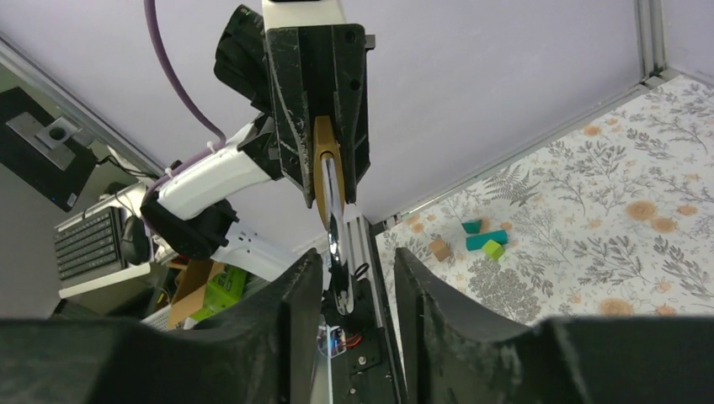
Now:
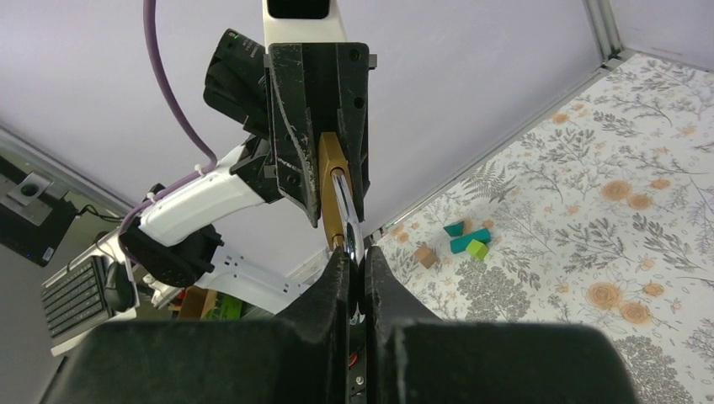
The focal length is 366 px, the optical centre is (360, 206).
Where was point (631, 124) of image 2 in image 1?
[664, 146]
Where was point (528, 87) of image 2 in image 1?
[563, 95]
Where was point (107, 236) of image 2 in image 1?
[126, 190]
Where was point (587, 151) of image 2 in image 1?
[616, 167]
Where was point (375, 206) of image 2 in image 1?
[389, 192]
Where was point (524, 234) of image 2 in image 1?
[542, 241]
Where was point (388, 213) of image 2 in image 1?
[404, 201]
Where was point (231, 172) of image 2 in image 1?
moved
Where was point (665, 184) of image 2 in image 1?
[692, 211]
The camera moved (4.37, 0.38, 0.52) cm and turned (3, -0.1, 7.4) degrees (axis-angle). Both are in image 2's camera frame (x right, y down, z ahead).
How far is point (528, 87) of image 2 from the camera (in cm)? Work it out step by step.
In image 1: (563, 95)
Lens distortion: small
Corrected for the turn = (563, 95) rotated by (-3, 0.1, -7.4) degrees = (546, 91)
Disparity in x = 546 - 528 = 18 px
Pixels from centre = 546 - 360 = 186 px
Depth = (focal length * move right - pixels from centre * move ahead) / disparity = (366 * 4.37 - 186 * 0.52) / 18 = (1599.42 - 96.72) / 18 = 1502.7 / 18 = 83.5 cm
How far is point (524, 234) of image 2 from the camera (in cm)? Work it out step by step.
In image 1: (542, 241)
Lens distortion: small
Corrected for the turn = (542, 241) rotated by (-3, 0.1, -7.4) degrees = (548, 236)
Disparity in x = 548 - 524 = 24 px
Pixels from centre = 548 - 360 = 188 px
Depth = (focal length * move right - pixels from centre * move ahead) / disparity = (366 * 4.37 - 188 * 0.52) / 24 = (1599.42 - 97.76) / 24 = 1501.66 / 24 = 62.6 cm
